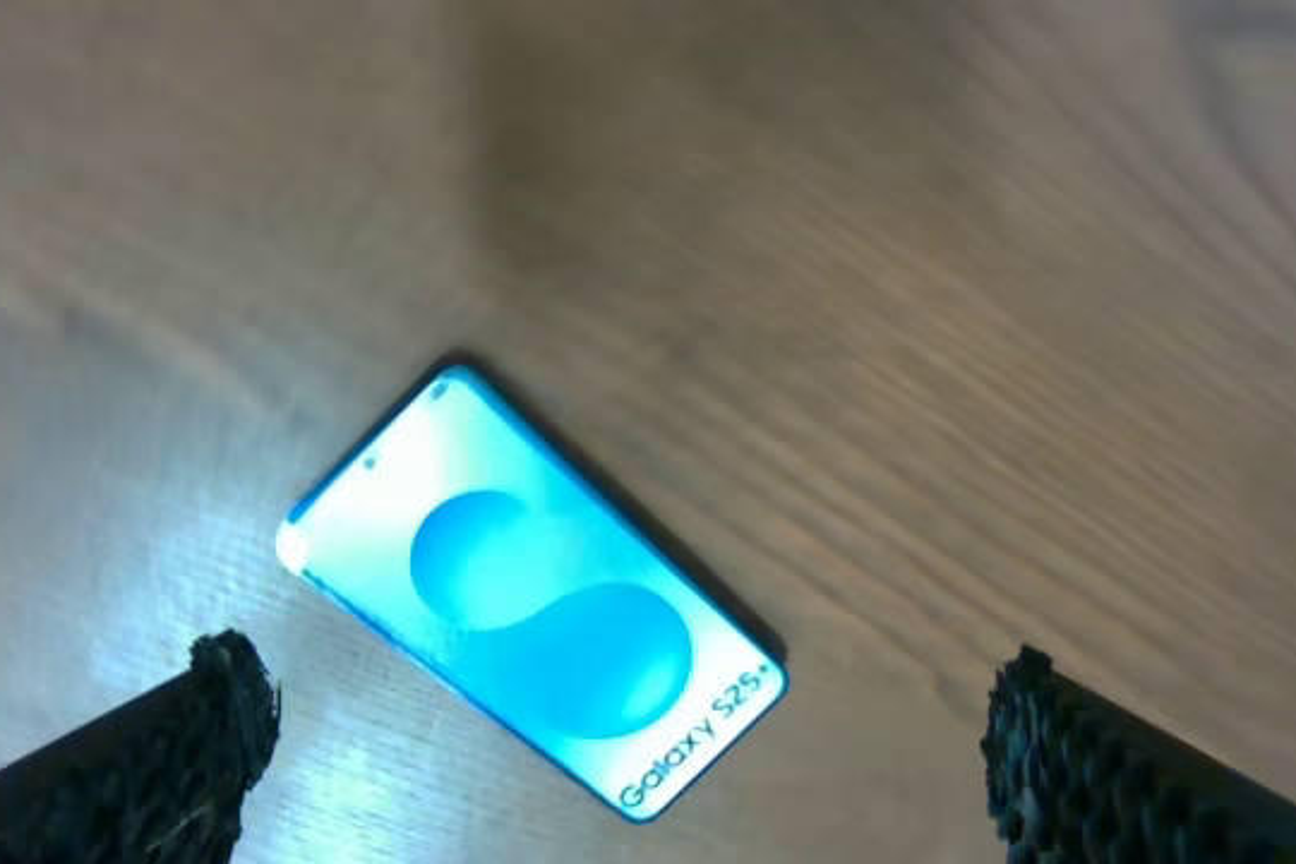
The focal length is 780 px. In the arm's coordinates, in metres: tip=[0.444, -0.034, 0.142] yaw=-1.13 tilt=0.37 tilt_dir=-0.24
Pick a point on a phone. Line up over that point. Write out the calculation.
Phone: at (464, 536)
Where the gripper would land: (510, 464)
Offset right in the image ≈ -0.015 m
Offset up in the image ≈ -0.022 m
Image right, in the arm's axes = (cos(yaw), sin(yaw)) = (cos(-1.13), sin(-1.13)) = (0.427, -0.904)
Image up, in the arm's axes = (-sin(yaw), cos(yaw)) = (0.904, 0.427)
Move = offset right · image right + offset up · image up = -0.015 · (0.427, -0.904) + (-0.022) · (0.904, 0.427) = (-0.026, 0.004) m
Target = tip + move = (0.444, -0.034) + (-0.026, 0.004) = (0.418, -0.030) m
Length of the move = √((-0.026)² + 0.004²) = 0.026 m
Lined up before moving (within 0.02 m)? 0.026 ≥ 0.02, so no
